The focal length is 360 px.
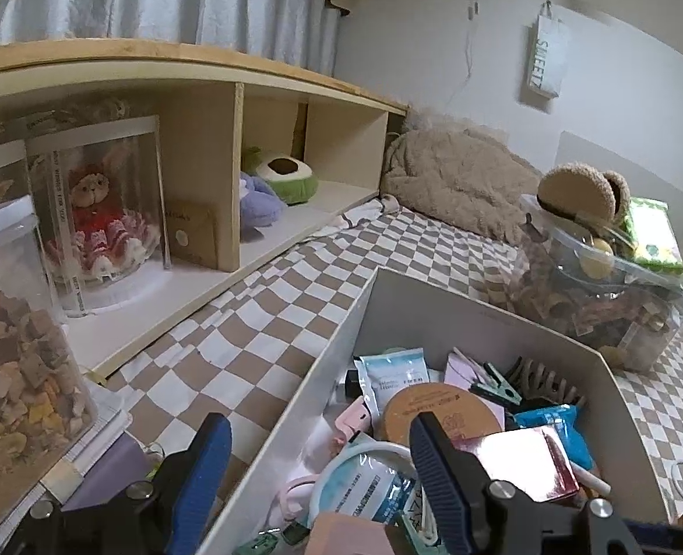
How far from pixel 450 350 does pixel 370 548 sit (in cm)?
23.2

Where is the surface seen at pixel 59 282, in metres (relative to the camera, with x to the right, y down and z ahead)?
(-0.308, -0.007, 0.306)

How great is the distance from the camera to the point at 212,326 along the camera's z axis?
38.7 cm

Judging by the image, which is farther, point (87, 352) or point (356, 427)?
point (87, 352)

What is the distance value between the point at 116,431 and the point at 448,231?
2.934ft

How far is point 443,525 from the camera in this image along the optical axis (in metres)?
0.072

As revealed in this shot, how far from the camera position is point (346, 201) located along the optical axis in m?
0.888

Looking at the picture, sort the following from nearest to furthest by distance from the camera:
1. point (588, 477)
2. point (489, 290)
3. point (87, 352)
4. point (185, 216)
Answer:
point (588, 477), point (87, 352), point (185, 216), point (489, 290)

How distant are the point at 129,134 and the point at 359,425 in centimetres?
36.1

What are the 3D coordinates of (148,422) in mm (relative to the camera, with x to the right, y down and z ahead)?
(-164, 119, 254)

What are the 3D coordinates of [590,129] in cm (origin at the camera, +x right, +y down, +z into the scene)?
(90.8, -57.7, 100.3)

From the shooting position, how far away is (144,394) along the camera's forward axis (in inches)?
11.03

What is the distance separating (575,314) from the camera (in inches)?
19.11

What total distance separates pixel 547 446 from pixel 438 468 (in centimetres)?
16.5

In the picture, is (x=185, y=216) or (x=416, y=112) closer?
(x=185, y=216)

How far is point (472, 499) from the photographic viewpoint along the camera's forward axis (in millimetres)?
68

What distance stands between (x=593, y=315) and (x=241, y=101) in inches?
23.18

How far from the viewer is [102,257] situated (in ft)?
1.148

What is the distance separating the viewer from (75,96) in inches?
9.47

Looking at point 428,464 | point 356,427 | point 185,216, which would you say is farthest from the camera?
point 185,216

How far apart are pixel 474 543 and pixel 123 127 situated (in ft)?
1.349

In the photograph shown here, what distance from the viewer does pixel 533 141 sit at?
3.646ft

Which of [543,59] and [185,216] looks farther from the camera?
[543,59]
